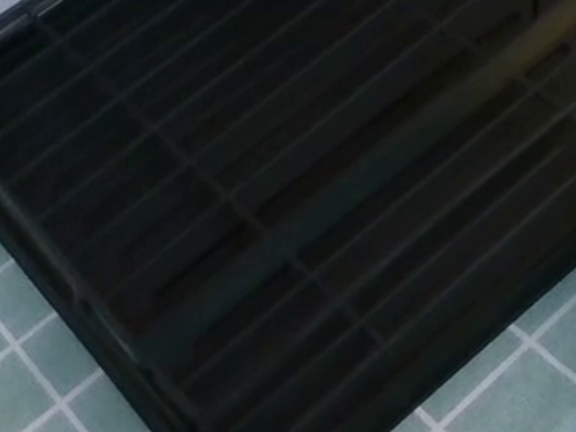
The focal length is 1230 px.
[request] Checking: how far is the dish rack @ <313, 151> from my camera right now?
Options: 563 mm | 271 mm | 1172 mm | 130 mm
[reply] 563 mm
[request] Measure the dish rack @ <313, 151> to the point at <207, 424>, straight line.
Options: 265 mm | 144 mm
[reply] 144 mm
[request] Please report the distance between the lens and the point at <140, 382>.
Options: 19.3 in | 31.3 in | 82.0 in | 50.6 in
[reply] 19.3 in
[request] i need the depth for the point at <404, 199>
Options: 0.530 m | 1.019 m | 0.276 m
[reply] 0.530 m
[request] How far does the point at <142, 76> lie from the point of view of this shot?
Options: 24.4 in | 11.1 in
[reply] 24.4 in
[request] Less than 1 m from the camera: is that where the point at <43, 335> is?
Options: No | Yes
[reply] Yes
